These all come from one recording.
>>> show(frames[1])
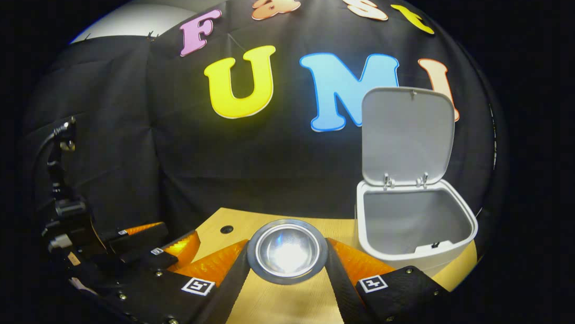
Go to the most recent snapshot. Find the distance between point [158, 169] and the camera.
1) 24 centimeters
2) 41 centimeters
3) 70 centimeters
3)
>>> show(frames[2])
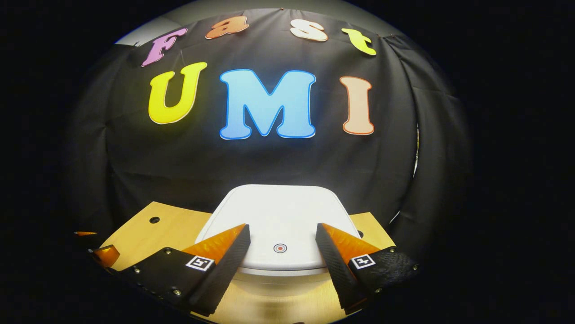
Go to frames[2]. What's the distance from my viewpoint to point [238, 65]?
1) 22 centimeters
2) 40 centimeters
2)
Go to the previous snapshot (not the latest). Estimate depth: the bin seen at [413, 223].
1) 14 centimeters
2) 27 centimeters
2)
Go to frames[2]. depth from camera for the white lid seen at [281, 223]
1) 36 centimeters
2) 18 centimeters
2)
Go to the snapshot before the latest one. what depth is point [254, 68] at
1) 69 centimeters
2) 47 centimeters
2)
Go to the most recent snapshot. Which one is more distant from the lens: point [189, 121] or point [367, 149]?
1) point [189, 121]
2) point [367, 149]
2)
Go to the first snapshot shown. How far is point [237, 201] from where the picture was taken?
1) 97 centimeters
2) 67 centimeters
2)
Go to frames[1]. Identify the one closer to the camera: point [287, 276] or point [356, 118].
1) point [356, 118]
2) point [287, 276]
2)
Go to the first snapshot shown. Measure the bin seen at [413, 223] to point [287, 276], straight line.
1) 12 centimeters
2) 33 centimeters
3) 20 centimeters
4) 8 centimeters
2)
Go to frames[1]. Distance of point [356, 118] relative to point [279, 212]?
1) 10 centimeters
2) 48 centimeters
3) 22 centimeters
2)
